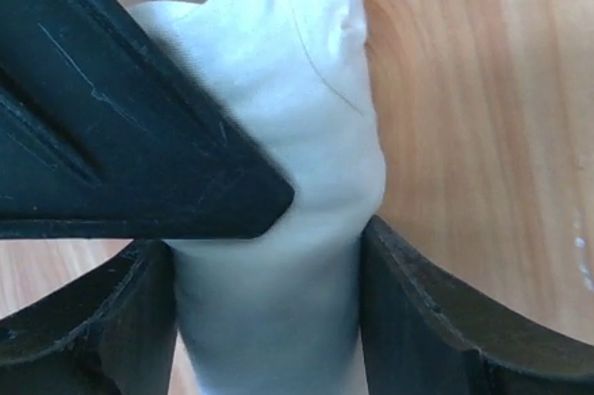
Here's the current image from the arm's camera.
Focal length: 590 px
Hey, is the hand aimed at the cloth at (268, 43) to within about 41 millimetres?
no
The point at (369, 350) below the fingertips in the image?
yes
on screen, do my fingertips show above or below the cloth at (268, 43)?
below
